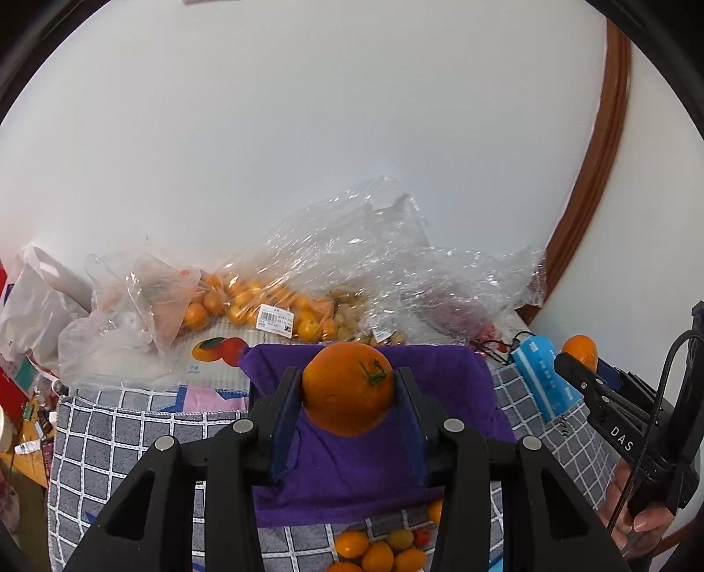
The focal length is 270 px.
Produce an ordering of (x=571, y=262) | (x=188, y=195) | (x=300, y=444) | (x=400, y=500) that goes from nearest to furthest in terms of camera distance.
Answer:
(x=400, y=500)
(x=300, y=444)
(x=188, y=195)
(x=571, y=262)

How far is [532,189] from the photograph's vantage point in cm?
43.0

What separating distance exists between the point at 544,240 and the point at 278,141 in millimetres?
628

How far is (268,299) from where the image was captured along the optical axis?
0.381 metres

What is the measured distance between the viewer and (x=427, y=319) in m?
0.408

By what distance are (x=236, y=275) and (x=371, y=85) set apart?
1.078ft

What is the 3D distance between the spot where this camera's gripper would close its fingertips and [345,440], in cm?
19.9

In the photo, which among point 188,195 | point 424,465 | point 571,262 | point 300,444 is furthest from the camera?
point 571,262

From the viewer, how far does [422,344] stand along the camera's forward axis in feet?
1.352

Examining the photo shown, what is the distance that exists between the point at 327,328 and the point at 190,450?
329mm

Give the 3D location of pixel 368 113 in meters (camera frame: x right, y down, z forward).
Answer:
(0.029, -0.264, 0.305)

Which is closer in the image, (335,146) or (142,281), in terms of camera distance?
(142,281)

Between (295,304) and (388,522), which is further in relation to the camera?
(295,304)

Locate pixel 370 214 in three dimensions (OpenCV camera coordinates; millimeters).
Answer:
(28, -108, 312)

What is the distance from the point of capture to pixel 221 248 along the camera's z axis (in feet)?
1.288

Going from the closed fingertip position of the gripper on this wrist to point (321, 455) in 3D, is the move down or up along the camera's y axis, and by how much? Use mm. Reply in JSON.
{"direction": "down", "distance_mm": 130}

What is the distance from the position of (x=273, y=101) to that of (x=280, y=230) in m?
0.180

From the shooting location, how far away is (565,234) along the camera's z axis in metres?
0.486

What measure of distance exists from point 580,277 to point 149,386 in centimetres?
87.3

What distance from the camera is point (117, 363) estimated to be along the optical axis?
0.270 m

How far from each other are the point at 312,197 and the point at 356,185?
6.8 centimetres

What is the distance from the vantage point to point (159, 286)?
26.6 cm

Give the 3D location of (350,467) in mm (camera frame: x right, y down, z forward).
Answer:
(3, 180, 263)

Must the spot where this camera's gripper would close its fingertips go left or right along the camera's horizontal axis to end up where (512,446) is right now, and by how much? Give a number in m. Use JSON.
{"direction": "right", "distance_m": 0.052}

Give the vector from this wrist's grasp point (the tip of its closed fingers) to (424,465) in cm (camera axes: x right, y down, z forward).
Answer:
(2.1, 0.9, -6.8)

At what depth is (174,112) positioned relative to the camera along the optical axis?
234 millimetres

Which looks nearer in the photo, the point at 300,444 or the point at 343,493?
the point at 343,493
